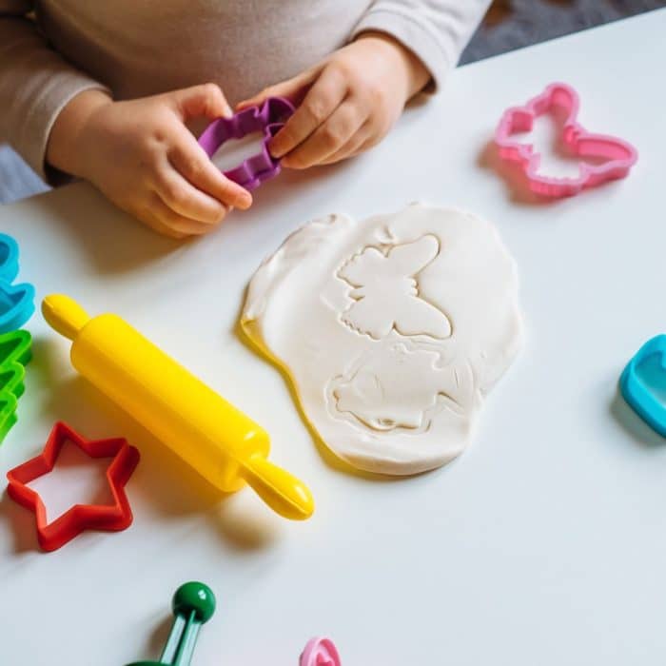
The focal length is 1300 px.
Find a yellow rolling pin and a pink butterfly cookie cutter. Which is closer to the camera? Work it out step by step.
Yellow rolling pin: at (175, 406), depth ≈ 61.6 cm
Pink butterfly cookie cutter: at (571, 140), depth ≈ 73.8 cm
Depths: 61.6 < 73.8
Closer: yellow rolling pin
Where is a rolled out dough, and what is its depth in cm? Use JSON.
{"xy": [389, 331], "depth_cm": 65.7}
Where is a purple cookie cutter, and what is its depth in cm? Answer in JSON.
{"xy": [244, 127], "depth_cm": 74.1}
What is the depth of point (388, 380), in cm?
63.8
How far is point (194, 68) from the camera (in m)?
0.811
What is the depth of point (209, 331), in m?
0.677
